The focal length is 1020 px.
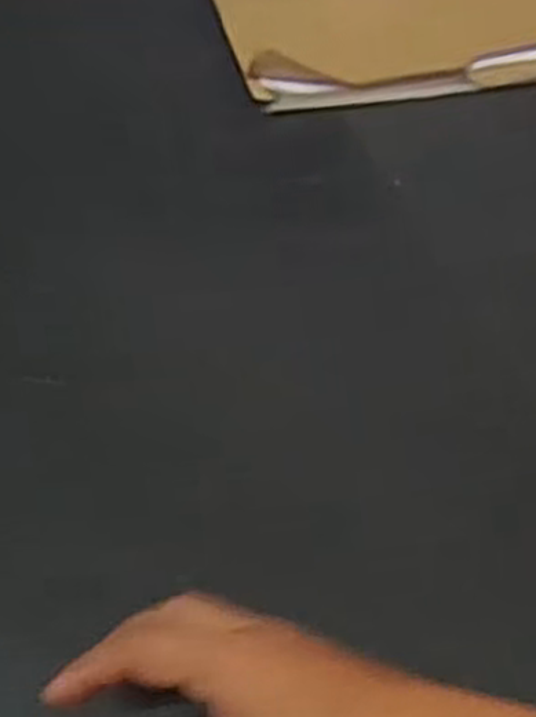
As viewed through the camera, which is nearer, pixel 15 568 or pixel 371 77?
pixel 15 568

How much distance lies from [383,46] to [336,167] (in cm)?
12.5

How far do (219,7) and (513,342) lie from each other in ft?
1.18

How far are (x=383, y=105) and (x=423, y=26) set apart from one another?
0.09m

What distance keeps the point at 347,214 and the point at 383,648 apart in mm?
281

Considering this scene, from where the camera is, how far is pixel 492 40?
721 millimetres

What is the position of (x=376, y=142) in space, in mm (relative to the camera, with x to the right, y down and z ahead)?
(69, -132, 659)

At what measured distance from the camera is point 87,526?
46.5cm

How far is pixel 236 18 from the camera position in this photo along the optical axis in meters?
0.75

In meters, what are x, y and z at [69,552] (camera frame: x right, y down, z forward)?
(-0.088, 0.086, 0.456)

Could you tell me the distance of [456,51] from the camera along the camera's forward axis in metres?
0.71

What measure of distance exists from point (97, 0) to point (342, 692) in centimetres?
55.6

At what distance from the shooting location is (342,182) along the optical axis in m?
0.64

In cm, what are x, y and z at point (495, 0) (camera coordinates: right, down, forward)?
(16.2, -24.8, 75.2)

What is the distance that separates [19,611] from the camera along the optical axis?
1.437ft

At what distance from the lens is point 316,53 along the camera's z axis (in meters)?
0.72

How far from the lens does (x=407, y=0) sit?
76.5 cm

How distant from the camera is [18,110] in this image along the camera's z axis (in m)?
0.67

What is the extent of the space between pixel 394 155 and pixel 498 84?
10.6 cm
